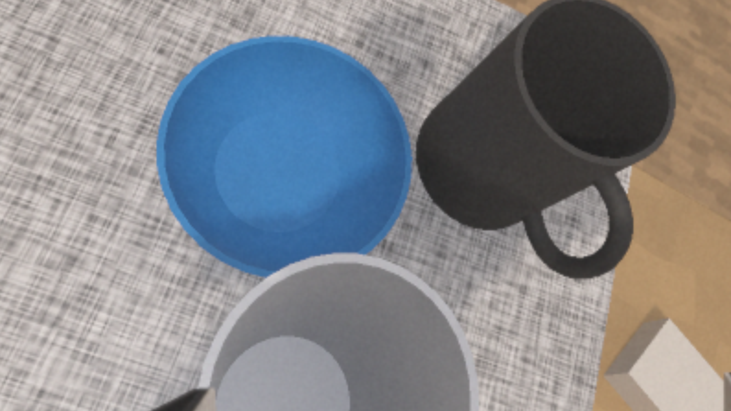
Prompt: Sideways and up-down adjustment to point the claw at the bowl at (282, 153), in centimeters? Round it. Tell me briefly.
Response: Needs 8 centimetres left and 2 centimetres up to point at the bowl at (282, 153).

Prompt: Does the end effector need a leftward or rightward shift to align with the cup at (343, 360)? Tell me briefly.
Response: Should be left.

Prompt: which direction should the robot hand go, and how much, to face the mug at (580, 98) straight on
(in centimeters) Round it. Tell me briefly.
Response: That's 6 centimetres right and 4 centimetres up.

